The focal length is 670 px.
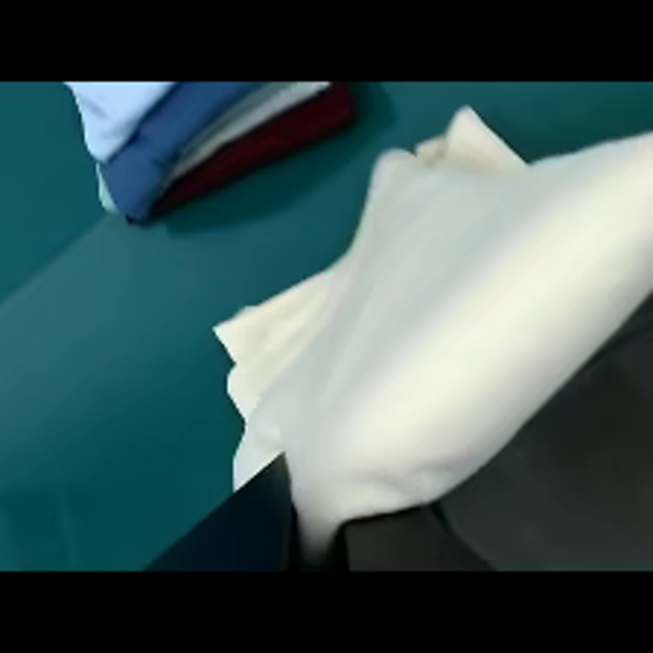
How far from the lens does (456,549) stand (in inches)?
4.43

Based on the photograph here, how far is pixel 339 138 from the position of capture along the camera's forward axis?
0.438 metres

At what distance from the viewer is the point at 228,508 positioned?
125 mm
